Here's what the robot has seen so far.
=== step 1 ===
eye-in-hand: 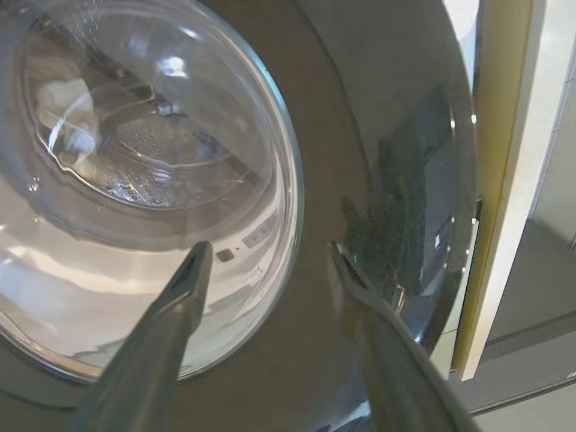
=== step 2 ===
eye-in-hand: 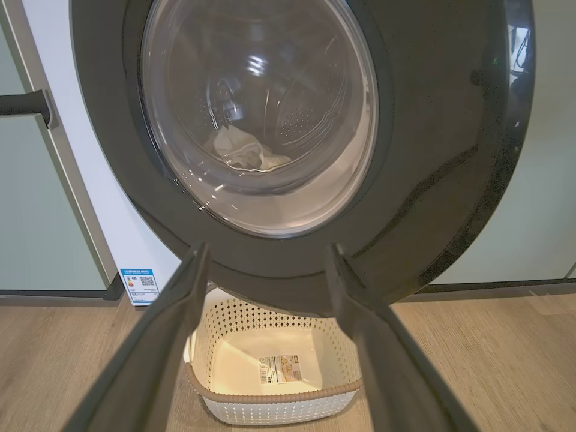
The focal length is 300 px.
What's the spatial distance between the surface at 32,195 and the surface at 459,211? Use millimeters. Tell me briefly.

It's about 630 mm.

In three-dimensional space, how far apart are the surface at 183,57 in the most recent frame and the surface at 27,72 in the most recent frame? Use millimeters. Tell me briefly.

The distance is about 217 mm.

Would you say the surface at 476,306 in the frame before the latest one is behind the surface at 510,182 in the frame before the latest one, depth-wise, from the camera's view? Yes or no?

yes

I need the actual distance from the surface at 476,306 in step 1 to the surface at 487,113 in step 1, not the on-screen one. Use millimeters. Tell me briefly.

Estimated: 379 mm.

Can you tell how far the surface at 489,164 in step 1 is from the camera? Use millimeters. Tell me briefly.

Estimated at 396 mm.

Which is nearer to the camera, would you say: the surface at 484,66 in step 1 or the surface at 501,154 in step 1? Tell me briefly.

Going with the surface at 484,66 in step 1.

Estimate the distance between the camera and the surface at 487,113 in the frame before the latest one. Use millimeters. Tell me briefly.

Depth: 351 mm.

